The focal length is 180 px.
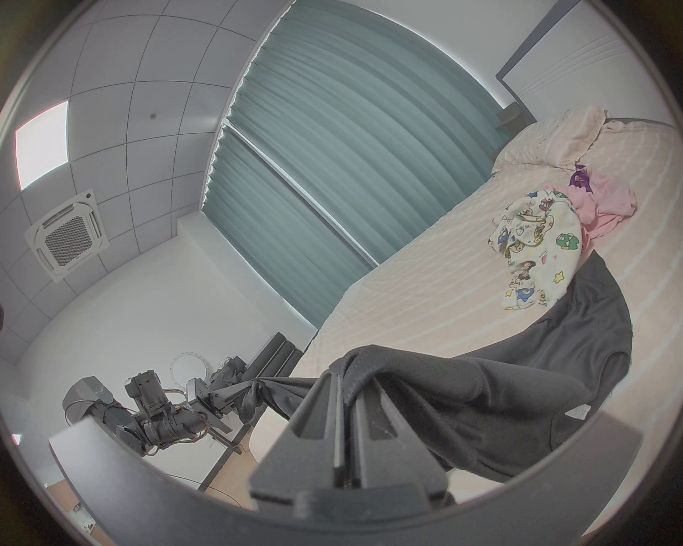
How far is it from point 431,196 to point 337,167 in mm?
874

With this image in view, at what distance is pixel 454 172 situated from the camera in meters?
1.228

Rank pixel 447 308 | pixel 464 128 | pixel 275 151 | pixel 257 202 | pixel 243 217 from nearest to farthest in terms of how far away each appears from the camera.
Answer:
pixel 447 308, pixel 464 128, pixel 275 151, pixel 257 202, pixel 243 217

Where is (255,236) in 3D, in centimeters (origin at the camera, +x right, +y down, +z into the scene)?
(-118.2, -51.3, 241.1)

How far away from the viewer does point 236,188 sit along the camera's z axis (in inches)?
83.47

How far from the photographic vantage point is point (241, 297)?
2.513 meters

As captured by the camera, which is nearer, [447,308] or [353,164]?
[447,308]

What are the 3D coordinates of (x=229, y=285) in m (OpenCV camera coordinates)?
(-1.662, 0.187, 2.496)

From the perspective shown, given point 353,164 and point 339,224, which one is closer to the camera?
point 353,164

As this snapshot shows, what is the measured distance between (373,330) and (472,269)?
1.465ft

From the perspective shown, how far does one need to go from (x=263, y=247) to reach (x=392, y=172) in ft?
6.247

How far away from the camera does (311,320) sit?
9.469 ft

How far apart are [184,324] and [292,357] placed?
1.592 metres

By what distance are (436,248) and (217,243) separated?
300.4 centimetres

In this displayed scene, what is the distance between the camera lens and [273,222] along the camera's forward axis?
2.172m

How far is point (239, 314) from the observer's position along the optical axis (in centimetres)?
245.9

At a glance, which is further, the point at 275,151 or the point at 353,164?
the point at 275,151

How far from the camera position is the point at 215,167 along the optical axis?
6.810ft

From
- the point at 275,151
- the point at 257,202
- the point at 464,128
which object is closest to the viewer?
the point at 464,128

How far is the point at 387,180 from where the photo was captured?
1.471 meters

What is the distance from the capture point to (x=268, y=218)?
2.169m

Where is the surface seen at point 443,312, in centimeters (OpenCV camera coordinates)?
(30.0, 11.5, 49.0)

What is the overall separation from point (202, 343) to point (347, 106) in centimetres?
314.0
